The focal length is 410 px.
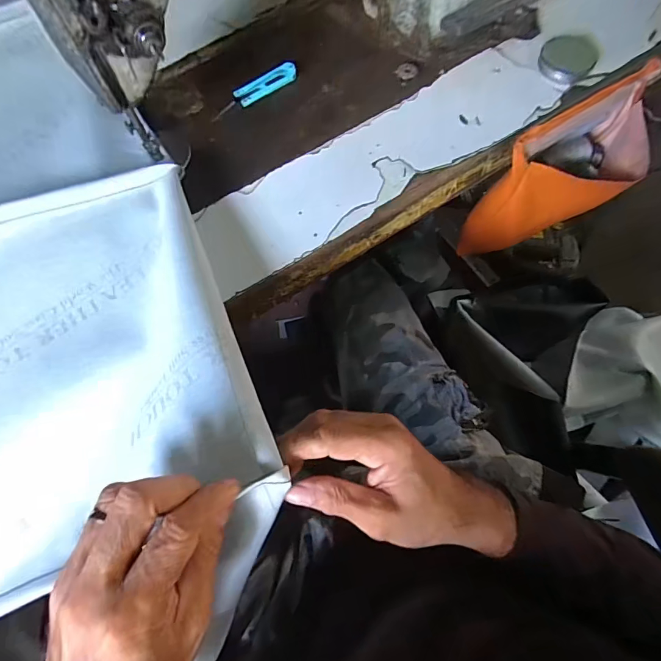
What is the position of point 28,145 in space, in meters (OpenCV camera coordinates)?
(-0.308, -0.189, 0.418)

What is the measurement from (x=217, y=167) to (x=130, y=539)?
1.090 ft

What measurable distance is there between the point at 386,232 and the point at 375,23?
24.9cm

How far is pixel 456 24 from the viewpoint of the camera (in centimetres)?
38.9

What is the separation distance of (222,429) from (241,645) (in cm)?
27.1

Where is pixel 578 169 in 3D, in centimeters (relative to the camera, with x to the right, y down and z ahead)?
(29.6, -19.2, 48.9)

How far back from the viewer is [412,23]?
0.416 meters

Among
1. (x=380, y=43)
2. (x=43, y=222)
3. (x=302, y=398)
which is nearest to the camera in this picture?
(x=43, y=222)

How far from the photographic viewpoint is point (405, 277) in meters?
0.603

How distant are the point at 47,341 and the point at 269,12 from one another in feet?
1.412

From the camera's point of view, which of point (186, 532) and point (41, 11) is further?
point (41, 11)

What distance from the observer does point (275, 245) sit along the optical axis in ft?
1.207

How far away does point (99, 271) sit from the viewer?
356 millimetres

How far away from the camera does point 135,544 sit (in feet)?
0.663

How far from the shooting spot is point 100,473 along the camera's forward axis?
1.036 ft

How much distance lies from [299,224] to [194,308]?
0.131m

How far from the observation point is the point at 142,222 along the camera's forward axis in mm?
369

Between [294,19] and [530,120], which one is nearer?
[530,120]

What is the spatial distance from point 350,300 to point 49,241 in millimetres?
327

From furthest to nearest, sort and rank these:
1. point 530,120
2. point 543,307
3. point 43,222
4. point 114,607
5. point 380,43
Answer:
1. point 543,307
2. point 380,43
3. point 530,120
4. point 43,222
5. point 114,607

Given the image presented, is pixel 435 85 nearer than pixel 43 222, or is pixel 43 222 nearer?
pixel 43 222

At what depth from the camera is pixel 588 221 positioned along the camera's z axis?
1169mm

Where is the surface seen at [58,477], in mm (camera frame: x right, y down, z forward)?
(-211, 114, 318)
